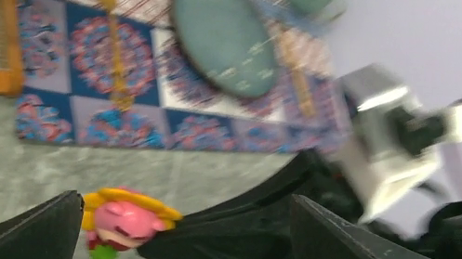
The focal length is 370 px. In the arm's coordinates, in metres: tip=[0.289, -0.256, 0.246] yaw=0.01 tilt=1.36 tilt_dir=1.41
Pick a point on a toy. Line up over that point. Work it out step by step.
Toy: at (123, 218)
Spot straight below the gripper: (112, 230)
Offset right in the picture ~ 0.001 m
Offset up in the picture ~ 0.004 m
Picture right, in the arm's axes = (cos(yaw), sin(yaw)) = (cos(0.01), sin(0.01)) = (1.000, 0.010)
Picture up, in the arm's axes = (-sin(yaw), cos(yaw)) = (-0.010, 1.000)
Move = offset right * picture right + offset up * picture up = 0.001 * (1.000, 0.010) + 0.004 * (-0.010, 1.000) = (0.001, 0.004) m
Goal = tip + move = (0.289, -0.256) + (0.001, 0.004) = (0.290, -0.252) m
Distance to move = sqrt(0.001**2 + 0.004**2) = 0.004 m
Already lined up (within 0.02 m)? 0.004 < 0.02, so yes
